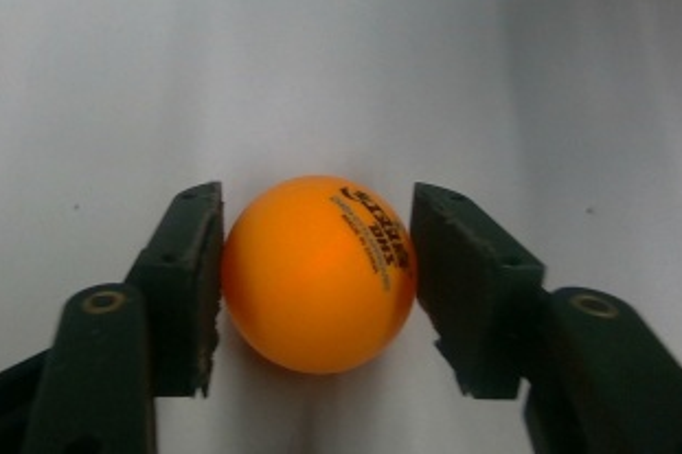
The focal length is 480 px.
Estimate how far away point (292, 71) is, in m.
0.141
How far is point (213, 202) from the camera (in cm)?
9.0
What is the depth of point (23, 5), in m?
0.149
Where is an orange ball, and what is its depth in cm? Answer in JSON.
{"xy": [319, 255], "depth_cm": 7.5}
